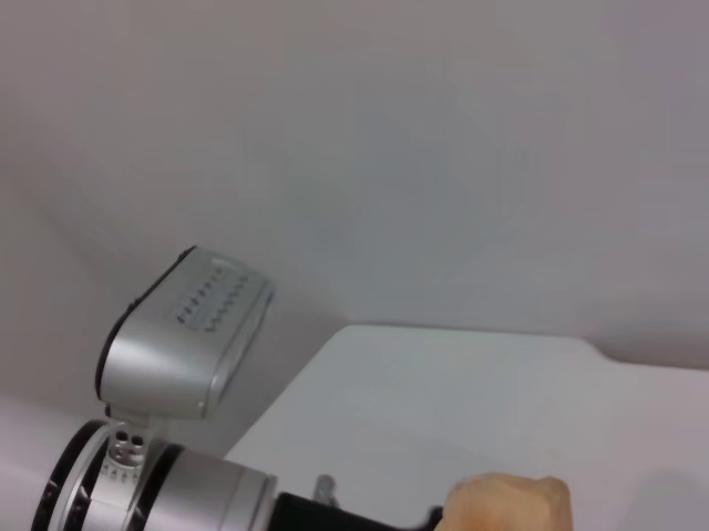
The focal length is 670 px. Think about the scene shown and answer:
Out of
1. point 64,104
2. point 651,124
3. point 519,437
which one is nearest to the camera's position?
point 651,124

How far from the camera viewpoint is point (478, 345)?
2.171 ft

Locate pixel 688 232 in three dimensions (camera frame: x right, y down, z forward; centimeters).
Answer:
(20.5, -2.2, 42.5)

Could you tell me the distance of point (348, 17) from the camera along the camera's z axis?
0.476m

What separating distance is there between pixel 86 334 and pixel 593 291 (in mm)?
967

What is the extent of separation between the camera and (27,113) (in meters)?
0.977

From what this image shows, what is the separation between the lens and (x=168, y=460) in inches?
10.74

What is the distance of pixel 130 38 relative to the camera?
2.219 ft

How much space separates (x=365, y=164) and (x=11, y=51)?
552 millimetres

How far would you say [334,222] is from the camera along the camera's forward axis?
69.4cm

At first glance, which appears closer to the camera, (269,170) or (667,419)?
(667,419)

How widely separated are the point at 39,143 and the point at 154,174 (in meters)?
0.281

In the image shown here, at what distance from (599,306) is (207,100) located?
16.55 inches

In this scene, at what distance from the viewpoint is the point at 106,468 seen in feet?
0.845

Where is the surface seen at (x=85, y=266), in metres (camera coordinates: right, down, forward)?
(-0.493, -0.002, 1.207)

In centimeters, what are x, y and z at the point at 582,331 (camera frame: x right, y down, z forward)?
(18.5, 5.4, 56.8)

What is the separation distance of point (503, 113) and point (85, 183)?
0.787 m

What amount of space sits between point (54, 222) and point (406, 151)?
2.701 ft

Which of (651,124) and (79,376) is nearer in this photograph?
(651,124)

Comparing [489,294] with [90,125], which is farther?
[90,125]

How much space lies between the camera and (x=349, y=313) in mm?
838

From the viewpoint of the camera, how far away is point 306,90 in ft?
1.855

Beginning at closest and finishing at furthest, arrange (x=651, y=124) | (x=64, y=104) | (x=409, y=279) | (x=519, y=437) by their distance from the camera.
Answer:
(x=651, y=124)
(x=519, y=437)
(x=409, y=279)
(x=64, y=104)
